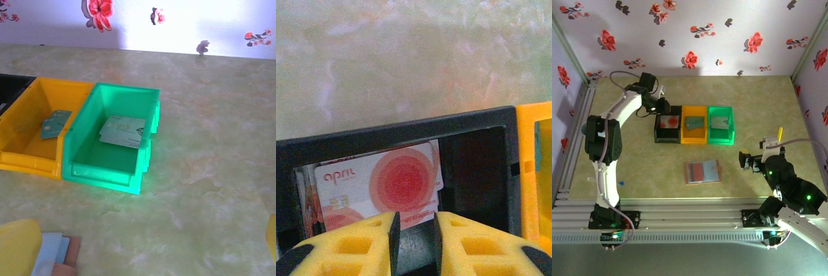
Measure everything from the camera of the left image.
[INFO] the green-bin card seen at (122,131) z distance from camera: 42.8cm.
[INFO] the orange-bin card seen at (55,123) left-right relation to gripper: Left.
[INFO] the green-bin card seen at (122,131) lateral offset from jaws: 5.2cm left.
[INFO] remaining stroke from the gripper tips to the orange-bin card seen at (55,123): 35.0cm.
